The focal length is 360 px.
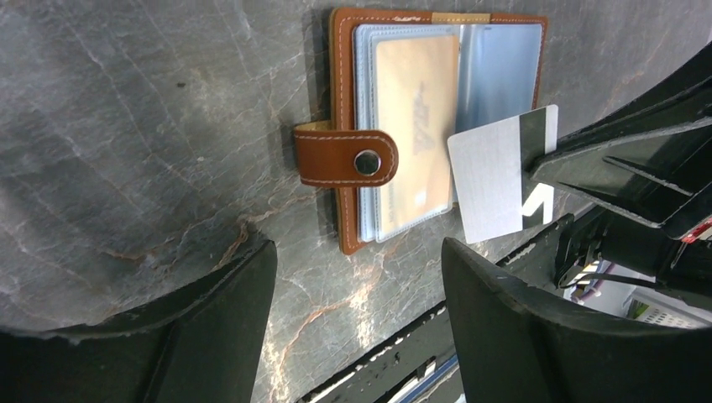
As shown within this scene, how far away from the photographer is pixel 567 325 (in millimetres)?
65

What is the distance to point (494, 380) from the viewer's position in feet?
0.295

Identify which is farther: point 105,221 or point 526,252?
point 526,252

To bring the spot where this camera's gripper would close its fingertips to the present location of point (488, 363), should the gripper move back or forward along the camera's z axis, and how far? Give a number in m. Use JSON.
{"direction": "back", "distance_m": 0.055}

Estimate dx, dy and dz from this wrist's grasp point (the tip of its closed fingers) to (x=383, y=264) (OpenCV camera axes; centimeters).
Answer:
(1.4, 1.6, 5.3)

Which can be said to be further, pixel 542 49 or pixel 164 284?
pixel 542 49

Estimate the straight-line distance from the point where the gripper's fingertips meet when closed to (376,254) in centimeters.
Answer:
4.9

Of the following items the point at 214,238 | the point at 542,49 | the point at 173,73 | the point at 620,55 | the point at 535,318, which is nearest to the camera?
the point at 535,318

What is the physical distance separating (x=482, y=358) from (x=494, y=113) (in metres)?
0.149

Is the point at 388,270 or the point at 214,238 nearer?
the point at 214,238

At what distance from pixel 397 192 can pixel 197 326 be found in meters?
0.112

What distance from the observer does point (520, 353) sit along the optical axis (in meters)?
0.075

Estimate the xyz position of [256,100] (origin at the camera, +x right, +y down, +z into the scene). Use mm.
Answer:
(-38, -37, 130)

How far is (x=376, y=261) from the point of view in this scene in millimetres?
198

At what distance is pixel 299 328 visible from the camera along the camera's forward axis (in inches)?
6.97

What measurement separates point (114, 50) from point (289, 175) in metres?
0.069

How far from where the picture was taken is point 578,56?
10.70 inches

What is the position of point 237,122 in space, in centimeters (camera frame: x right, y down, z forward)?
(-4.4, -2.8, 12.8)

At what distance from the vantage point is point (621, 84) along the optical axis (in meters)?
0.342

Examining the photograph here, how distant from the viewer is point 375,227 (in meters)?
0.170

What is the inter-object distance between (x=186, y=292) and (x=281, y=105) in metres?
0.076

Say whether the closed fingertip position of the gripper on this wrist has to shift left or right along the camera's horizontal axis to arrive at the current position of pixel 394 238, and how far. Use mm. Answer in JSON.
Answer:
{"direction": "right", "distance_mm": 20}

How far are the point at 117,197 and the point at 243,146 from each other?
0.043 metres

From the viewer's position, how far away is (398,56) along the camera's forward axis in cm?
14.9

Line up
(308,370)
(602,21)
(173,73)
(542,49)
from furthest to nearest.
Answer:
1. (602,21)
2. (542,49)
3. (308,370)
4. (173,73)

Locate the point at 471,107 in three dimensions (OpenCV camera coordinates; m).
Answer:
(0.058, -0.051, 0.192)

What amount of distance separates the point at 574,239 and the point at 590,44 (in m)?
0.184
